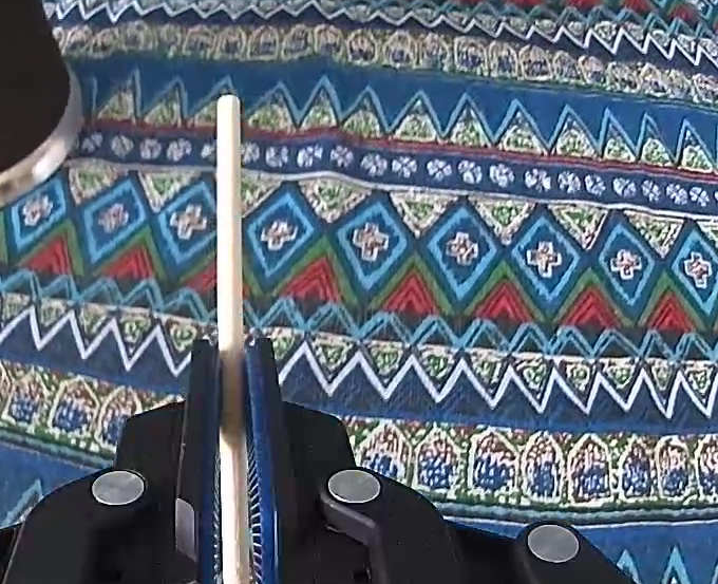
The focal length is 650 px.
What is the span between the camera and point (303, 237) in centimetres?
25.6

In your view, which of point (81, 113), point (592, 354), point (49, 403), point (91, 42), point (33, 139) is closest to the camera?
point (49, 403)

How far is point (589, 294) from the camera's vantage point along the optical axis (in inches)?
9.76

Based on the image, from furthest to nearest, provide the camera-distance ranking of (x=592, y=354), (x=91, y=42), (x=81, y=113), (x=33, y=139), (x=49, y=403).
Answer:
(x=91, y=42) → (x=81, y=113) → (x=33, y=139) → (x=592, y=354) → (x=49, y=403)

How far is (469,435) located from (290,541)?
15.4 cm

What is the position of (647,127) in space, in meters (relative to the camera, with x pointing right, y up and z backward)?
(0.148, 0.075, -0.298)

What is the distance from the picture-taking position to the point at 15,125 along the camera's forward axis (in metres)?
0.246

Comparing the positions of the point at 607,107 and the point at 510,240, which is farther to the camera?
the point at 607,107

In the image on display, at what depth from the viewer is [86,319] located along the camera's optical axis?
23.0 cm

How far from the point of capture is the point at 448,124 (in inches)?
11.61

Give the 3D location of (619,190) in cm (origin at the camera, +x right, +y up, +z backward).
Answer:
(11.9, 4.1, -27.6)

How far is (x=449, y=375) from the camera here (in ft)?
0.747

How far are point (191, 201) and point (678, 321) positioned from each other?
0.208 meters

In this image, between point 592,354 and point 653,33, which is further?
point 653,33

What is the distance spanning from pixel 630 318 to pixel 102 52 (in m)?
0.294

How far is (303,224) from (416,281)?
0.166 ft

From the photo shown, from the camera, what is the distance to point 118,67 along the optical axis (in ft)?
1.016

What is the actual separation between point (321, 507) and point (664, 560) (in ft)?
0.578

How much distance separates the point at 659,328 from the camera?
0.790 ft

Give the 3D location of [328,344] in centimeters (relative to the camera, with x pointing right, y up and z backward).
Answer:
(-1.0, -1.9, -23.1)

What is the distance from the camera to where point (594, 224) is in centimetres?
26.6

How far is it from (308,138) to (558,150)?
116 mm

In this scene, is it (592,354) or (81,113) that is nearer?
(592,354)
